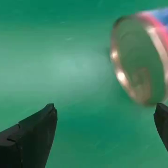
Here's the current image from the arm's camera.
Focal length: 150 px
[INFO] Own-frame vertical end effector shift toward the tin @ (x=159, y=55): Up
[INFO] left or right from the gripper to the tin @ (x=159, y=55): Right
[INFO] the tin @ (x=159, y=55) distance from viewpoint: 10.8 centimeters
